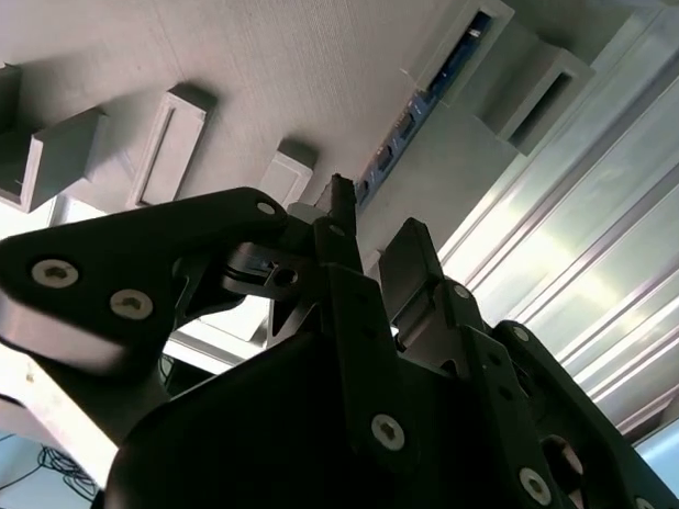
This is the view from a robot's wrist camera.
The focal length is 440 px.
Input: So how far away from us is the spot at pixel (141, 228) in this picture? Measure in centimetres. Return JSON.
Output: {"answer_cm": 8.7}
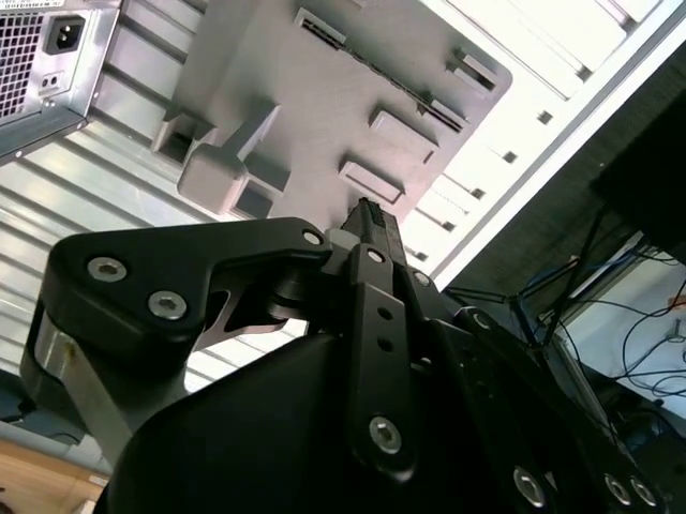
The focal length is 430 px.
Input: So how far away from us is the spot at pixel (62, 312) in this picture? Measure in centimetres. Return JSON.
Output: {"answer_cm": 7.5}
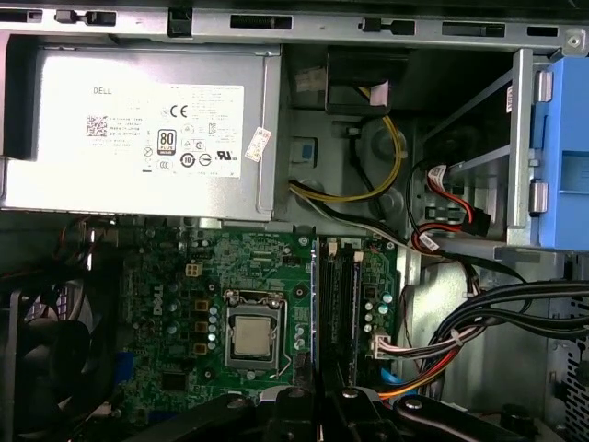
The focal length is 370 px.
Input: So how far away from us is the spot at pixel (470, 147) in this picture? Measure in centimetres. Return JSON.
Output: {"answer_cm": 21.7}
